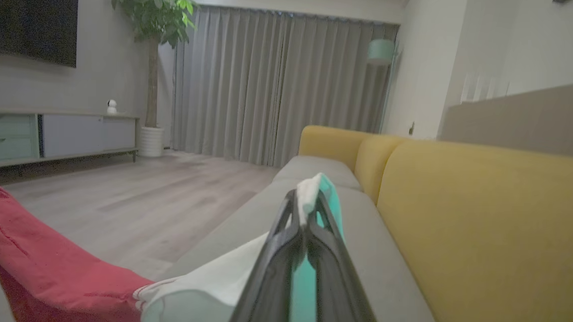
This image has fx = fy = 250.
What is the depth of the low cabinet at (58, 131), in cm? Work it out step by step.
True size ≈ 35.1 cm
Endpoints: (58, 112), (58, 159)
Apparent size = 159 - 112 = 47 px
Distance from the camera = focal length × true size / apparent size = 250 × 35.1 / 47 = 186.7 cm
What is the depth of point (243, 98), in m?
3.480
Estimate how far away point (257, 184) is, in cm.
247.5
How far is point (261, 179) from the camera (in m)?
2.762
